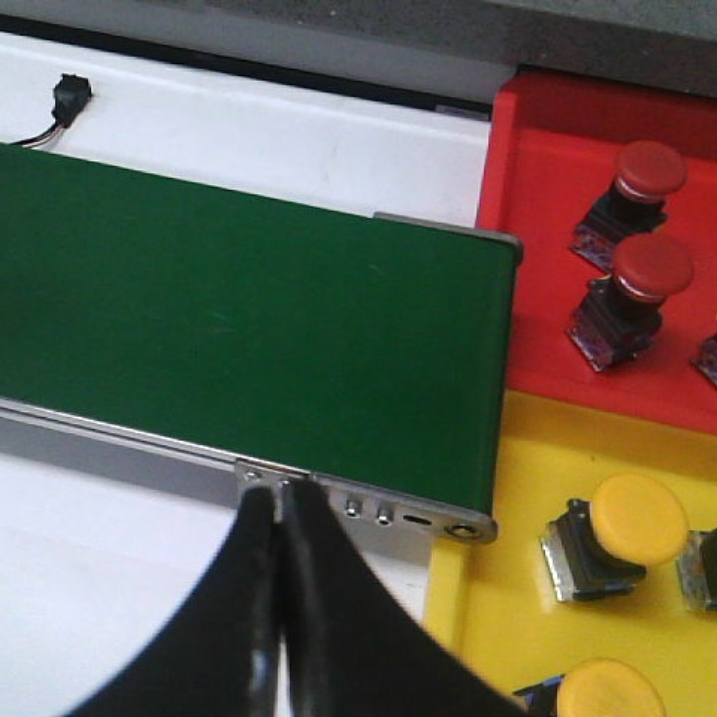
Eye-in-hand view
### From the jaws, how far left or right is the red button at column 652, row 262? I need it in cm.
17.8 cm to the right

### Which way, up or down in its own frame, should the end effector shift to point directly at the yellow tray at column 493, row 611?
down

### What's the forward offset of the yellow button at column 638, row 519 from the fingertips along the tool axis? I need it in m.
approx. 0.153 m

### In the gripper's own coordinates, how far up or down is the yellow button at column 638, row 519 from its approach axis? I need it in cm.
9.7 cm down

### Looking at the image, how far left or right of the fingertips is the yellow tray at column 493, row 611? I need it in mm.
97 mm to the right

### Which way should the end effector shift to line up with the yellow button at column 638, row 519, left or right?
right

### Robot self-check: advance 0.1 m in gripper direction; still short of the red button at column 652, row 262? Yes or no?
yes

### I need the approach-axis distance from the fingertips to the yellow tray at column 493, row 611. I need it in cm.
approx. 18.3 cm

